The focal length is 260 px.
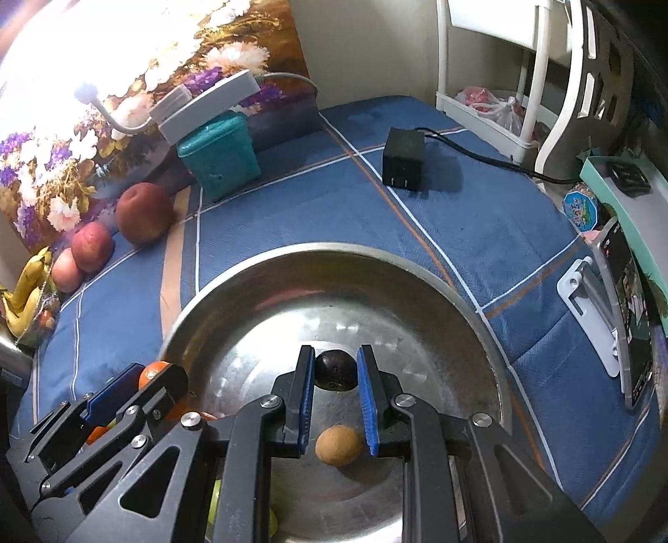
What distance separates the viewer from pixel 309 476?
13.2 centimetres

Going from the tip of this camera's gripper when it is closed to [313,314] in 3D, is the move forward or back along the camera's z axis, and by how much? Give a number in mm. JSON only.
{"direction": "forward", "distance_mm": 55}

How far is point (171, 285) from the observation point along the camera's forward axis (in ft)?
0.698

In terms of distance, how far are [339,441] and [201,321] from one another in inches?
4.92

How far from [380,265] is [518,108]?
0.428 m

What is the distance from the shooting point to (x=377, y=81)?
34.0 cm

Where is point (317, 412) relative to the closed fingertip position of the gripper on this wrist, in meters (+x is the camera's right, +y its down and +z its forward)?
(-0.011, 0.045, 0.024)

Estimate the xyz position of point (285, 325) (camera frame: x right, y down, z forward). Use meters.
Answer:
(-0.035, 0.028, 0.183)

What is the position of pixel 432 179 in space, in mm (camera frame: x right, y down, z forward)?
(104, -112, 237)

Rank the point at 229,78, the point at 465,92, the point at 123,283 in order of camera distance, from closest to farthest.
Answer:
the point at 229,78, the point at 123,283, the point at 465,92

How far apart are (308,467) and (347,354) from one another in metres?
0.085

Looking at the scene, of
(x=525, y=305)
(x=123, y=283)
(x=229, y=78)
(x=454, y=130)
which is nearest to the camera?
(x=525, y=305)

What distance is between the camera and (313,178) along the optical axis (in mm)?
259

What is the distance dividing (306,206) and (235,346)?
0.471 feet

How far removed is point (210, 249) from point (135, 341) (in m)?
0.120

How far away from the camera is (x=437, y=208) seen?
0.217 meters

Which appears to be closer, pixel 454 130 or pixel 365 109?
pixel 454 130

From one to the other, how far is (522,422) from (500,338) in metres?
0.065

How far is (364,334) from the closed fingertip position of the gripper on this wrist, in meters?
0.048

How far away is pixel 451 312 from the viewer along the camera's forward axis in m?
0.141

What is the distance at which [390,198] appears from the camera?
0.755ft

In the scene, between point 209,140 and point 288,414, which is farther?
point 209,140

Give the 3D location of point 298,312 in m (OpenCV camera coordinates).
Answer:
(-0.025, 0.019, 0.186)

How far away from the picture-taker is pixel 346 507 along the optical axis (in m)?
0.118

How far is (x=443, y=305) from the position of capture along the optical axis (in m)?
0.144

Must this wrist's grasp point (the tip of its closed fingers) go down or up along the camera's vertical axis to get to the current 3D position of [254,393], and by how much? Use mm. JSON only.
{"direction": "down", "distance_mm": 38}
